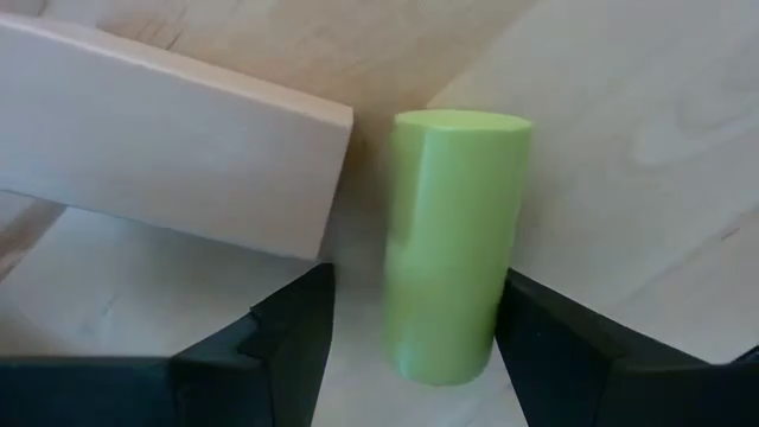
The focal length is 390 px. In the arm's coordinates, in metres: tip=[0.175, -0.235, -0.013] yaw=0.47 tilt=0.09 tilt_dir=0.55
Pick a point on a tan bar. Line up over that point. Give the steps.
Tan bar: pixel (166, 154)
Spot straight below the gripper: (418, 283)
Error right in the picture ≈ -0.054 m
Error up in the picture ≈ 0.041 m
Picture right, in the arm's axes = (cos(yaw), sin(yaw)) = (cos(0.47), sin(0.47)) = (0.892, 0.453)
Picture up, in the arm's axes = (-sin(yaw), cos(yaw)) = (-0.453, 0.892)
Move = error right · picture right + error up · picture up = -0.054 · (0.892, 0.453) + 0.041 · (-0.453, 0.892) = (-0.067, 0.012) m
New position = tip + move = (0.175, -0.235) + (-0.067, 0.012) = (0.108, -0.223) m
Distance to move = √((-0.067)² + 0.012²) = 0.068 m
Already lined up (within 0.02 m)? 0.068 ≥ 0.02, so no
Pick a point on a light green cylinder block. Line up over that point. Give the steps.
Light green cylinder block: pixel (457, 248)
Spot straight below the gripper: (418, 283)
Error right in the picture ≈ 0.004 m
Error up in the picture ≈ 0.021 m
Picture right, in the arm's axes = (cos(yaw), sin(yaw)) = (cos(0.47), sin(0.47)) = (0.892, 0.453)
Picture up, in the arm's axes = (-sin(yaw), cos(yaw)) = (-0.453, 0.892)
Move = error right · picture right + error up · picture up = 0.004 · (0.892, 0.453) + 0.021 · (-0.453, 0.892) = (-0.006, 0.021) m
New position = tip + move = (0.175, -0.235) + (-0.006, 0.021) = (0.169, -0.214) m
Distance to move = √((-0.006)² + 0.021²) = 0.022 m
Already lined up (within 0.02 m)? 0.022 ≥ 0.02, so no
